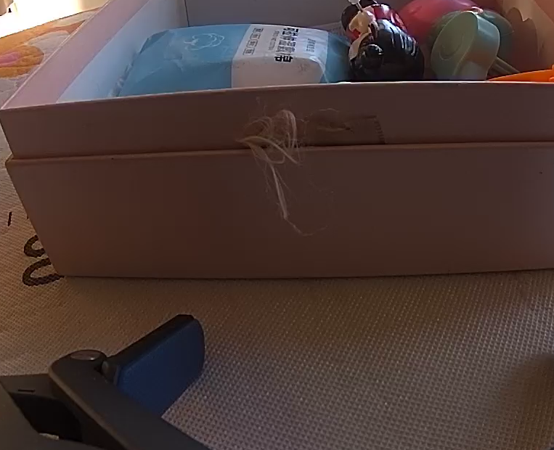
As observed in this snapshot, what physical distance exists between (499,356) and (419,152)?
0.210 ft

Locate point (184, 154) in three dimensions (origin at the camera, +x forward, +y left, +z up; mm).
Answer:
(145, 25, 19)

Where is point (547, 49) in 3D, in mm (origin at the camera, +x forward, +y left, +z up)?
(209, -118, 78)

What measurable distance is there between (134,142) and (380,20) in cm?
11.8

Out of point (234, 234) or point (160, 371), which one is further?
point (234, 234)

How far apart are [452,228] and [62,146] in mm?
119

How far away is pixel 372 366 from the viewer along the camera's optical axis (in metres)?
0.149

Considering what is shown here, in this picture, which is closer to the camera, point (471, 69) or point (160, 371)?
point (160, 371)

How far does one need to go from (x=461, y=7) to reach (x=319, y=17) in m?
0.095

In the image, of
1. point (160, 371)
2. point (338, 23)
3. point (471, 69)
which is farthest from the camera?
point (338, 23)

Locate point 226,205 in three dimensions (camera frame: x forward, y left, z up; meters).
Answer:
(0.156, 0.015, 0.005)

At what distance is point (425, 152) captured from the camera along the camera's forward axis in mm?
138

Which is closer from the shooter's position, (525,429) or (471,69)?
(525,429)

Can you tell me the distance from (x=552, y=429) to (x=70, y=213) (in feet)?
0.510

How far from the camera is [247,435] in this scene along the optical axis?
0.138 metres

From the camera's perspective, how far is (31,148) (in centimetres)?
15.1

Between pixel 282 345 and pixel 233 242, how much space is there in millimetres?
34

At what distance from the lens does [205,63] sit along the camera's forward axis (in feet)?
0.681

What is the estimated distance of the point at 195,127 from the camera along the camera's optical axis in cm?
14.1

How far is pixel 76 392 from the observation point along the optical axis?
0.079m

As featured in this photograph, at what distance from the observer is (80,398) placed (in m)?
0.078

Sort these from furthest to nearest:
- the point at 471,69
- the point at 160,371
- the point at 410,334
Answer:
the point at 471,69
the point at 410,334
the point at 160,371

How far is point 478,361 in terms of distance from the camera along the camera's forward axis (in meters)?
0.145
